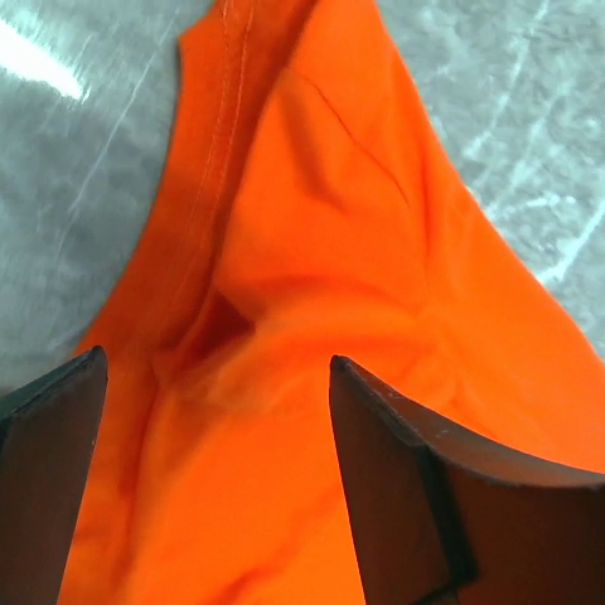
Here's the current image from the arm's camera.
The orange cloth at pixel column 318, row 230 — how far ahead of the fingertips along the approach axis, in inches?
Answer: Approximately 3.6in.
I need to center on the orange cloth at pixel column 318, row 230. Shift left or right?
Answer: Going by the photo, right.
